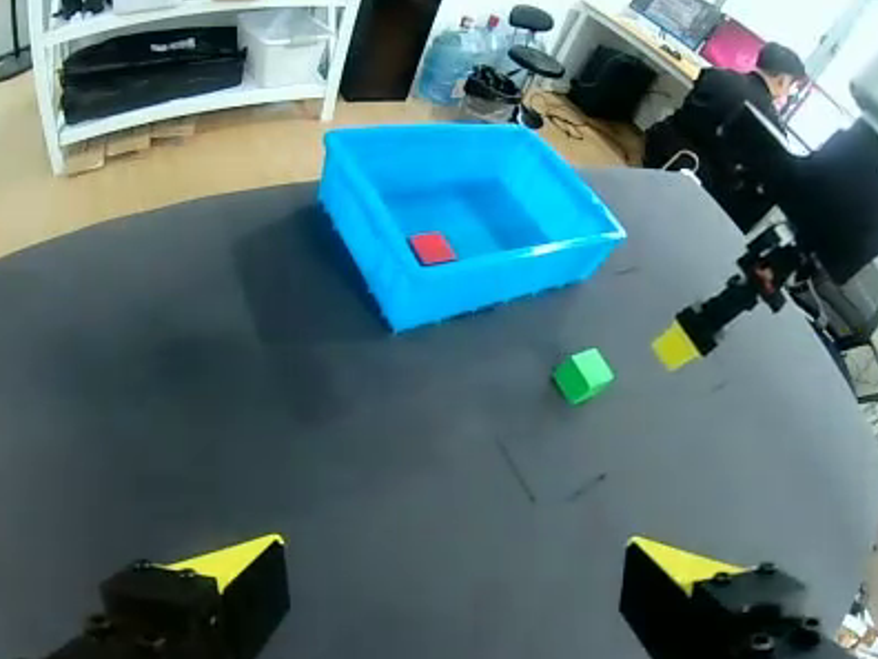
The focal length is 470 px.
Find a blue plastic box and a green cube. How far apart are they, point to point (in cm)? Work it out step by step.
Blue plastic box: pixel (389, 298), depth ≈ 32.2 cm
Green cube: pixel (582, 373), depth ≈ 34.0 cm
Offset in the image plane ≈ 15.0 cm
Depth offset = 34.0 - 32.2 = 1.8 cm
Straight-line distance = √(offset in the image plane² + depth offset²) = √(15.0² + 1.8²) = 15.1 cm
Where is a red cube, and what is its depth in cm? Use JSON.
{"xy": [431, 247], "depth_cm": 34.7}
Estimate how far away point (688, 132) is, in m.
1.441
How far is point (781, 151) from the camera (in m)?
0.178
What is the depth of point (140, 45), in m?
1.067
